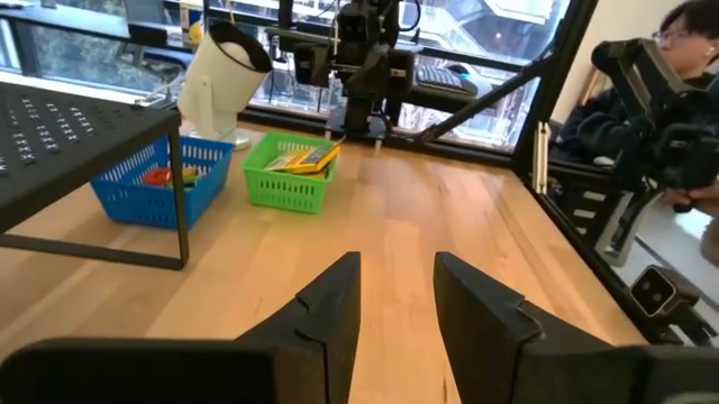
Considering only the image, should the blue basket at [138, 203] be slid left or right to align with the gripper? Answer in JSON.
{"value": "right"}

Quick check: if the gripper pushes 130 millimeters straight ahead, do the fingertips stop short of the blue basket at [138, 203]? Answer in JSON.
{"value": true}

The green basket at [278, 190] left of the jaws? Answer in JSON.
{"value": true}

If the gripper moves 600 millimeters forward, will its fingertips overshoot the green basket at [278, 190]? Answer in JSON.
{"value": true}

